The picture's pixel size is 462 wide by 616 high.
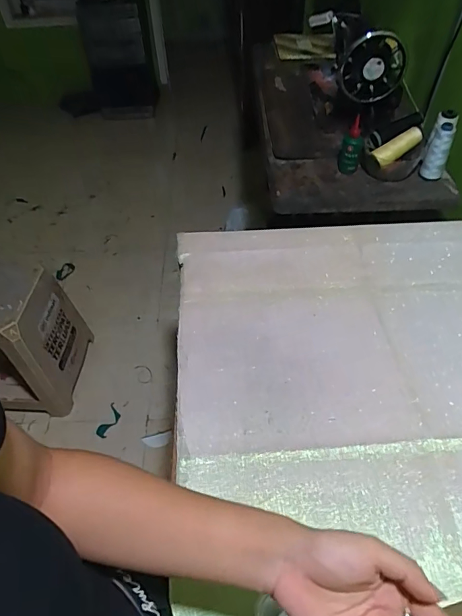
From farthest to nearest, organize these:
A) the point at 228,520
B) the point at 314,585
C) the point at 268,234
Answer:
the point at 268,234
the point at 228,520
the point at 314,585

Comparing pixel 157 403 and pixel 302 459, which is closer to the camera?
pixel 302 459

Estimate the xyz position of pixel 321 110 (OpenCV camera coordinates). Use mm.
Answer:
(228, -498, 1096)

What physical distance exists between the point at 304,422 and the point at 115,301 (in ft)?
4.34

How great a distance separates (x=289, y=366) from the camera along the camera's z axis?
63.8 centimetres

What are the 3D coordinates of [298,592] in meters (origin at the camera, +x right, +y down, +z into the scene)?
(0.045, 0.190, 0.290)

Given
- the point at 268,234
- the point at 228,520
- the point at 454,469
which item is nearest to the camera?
the point at 228,520

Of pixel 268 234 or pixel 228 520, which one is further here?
pixel 268 234

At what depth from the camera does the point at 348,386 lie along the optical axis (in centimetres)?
61.8

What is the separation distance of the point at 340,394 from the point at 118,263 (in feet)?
4.88

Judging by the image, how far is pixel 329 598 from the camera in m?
0.29

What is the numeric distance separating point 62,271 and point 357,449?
1.64 meters

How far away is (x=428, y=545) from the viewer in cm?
48.2

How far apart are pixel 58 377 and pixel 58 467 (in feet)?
3.60

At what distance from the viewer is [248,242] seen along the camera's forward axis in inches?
31.70

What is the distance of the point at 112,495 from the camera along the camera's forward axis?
32.7cm

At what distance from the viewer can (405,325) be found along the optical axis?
0.69 metres

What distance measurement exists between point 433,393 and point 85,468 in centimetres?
47.7

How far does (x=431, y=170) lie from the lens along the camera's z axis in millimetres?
920

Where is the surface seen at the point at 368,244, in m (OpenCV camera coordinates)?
(0.247, -0.115, 0.782)

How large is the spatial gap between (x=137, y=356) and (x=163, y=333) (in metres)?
0.13

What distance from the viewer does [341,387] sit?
617mm

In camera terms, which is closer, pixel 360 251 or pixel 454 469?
pixel 454 469
